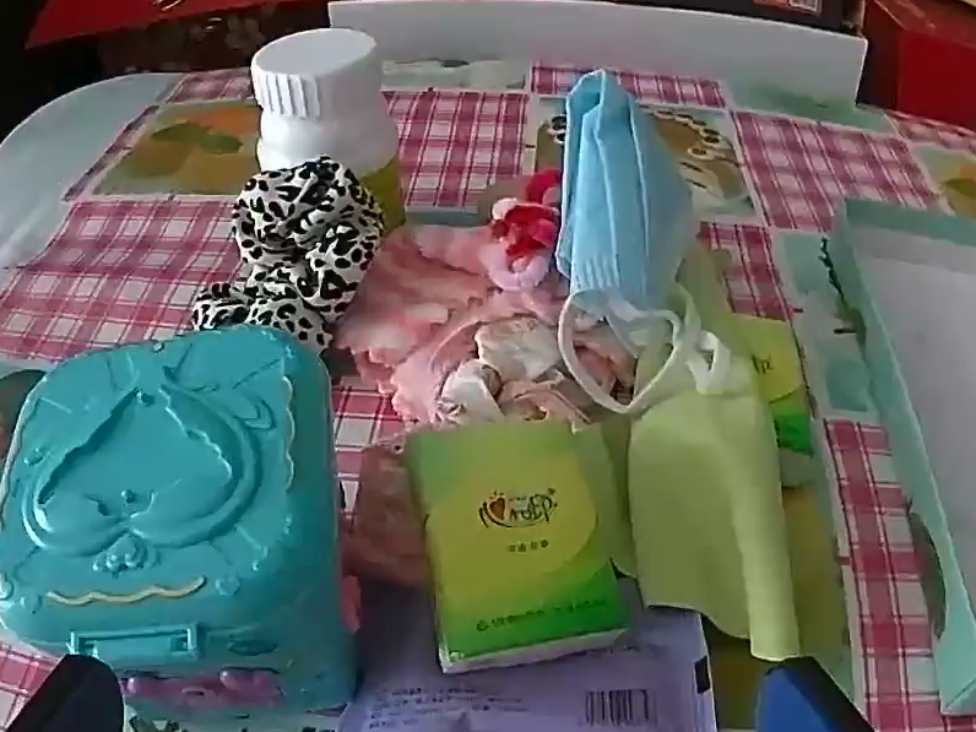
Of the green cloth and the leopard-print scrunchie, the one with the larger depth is the leopard-print scrunchie.
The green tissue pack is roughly 5 cm across.
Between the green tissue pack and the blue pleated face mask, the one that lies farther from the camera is the blue pleated face mask.
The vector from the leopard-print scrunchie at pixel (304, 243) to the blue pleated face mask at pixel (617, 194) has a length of 12 cm.
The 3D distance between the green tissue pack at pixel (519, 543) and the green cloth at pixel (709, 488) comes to 6 cm.
